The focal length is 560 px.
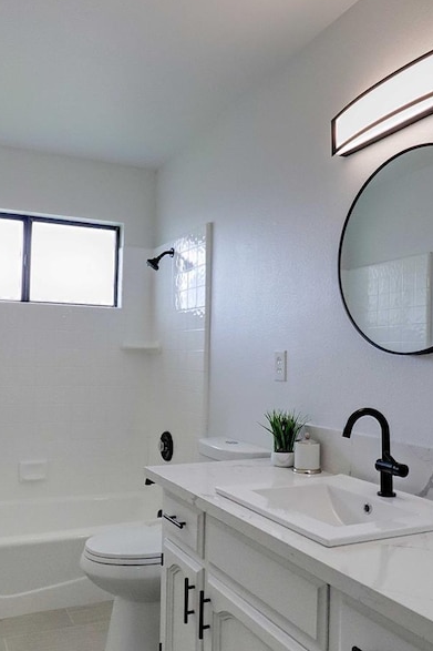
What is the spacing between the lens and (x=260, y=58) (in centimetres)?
242

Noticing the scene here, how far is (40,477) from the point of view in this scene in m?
3.39

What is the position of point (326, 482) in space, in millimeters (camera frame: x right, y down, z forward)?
(342, 499, 1802)

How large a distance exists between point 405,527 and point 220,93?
2.15 m

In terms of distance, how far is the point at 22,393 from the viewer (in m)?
3.38

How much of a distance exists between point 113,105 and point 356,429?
198 cm

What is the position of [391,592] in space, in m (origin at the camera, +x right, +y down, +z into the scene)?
(0.30, 0.46, 0.99)

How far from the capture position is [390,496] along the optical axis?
5.33ft

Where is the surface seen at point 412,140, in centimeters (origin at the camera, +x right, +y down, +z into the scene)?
(59, -56, 180)

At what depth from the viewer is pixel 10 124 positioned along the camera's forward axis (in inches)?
121

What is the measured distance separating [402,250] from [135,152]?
2169 mm

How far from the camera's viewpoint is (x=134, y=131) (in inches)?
125

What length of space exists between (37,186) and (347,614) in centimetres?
307

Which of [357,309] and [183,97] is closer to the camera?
[357,309]

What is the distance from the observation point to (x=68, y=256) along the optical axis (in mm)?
3659

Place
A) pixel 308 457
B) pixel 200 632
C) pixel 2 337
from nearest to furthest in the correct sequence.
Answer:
pixel 200 632 → pixel 308 457 → pixel 2 337

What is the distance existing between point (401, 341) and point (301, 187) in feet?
2.71

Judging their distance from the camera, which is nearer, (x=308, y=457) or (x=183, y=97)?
(x=308, y=457)

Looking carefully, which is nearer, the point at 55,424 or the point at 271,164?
the point at 271,164

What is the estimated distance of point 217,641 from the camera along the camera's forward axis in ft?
5.30

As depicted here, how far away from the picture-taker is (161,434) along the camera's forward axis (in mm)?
3541

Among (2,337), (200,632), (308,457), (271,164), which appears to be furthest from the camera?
(2,337)

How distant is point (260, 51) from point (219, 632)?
2147 millimetres
